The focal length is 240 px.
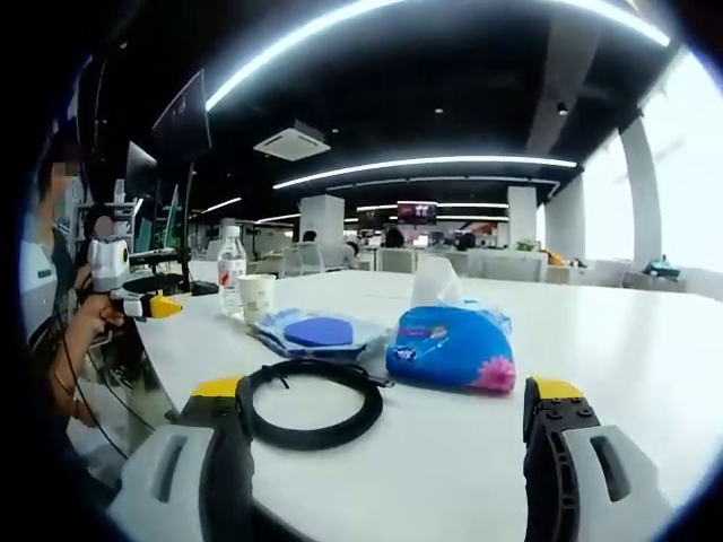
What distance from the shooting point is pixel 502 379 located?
191 millimetres

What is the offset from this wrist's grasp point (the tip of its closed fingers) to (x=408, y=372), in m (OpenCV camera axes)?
(0.014, 0.045, 0.106)

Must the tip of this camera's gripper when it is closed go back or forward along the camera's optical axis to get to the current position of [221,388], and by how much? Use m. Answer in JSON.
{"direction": "back", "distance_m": 0.048}

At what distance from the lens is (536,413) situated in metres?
0.07

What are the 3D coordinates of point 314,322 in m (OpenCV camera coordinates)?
(-0.112, 0.077, 0.371)

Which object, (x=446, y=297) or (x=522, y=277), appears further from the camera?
(x=522, y=277)

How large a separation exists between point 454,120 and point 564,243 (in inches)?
105.58

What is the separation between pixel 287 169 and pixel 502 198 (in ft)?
15.27

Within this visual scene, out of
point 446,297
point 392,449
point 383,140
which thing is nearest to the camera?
point 392,449

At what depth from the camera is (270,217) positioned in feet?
15.88

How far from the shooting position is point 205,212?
14.297 ft

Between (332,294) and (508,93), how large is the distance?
3073 mm

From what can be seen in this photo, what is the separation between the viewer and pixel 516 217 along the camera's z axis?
14.753 feet

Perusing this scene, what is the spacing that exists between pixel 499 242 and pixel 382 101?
3.73m

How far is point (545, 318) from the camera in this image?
42.5cm

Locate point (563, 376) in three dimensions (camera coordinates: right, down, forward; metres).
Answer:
(0.208, 0.118, 0.201)

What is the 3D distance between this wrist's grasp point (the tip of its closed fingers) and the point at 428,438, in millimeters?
72

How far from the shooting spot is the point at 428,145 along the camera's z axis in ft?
11.88

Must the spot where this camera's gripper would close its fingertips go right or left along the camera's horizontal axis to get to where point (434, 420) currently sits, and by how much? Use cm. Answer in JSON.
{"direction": "right", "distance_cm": 3.0}

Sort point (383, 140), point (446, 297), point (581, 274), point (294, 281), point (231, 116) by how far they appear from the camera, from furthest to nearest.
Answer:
point (383, 140), point (231, 116), point (581, 274), point (294, 281), point (446, 297)

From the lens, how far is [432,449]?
0.13m

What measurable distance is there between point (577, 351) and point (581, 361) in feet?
0.13

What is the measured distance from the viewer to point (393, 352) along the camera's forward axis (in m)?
0.24

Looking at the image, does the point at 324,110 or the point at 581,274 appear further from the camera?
the point at 324,110

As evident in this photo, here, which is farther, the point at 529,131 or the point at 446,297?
the point at 529,131

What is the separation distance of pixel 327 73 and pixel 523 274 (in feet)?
8.97

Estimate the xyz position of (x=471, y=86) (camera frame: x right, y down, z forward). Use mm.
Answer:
(1023, -2209, 2009)
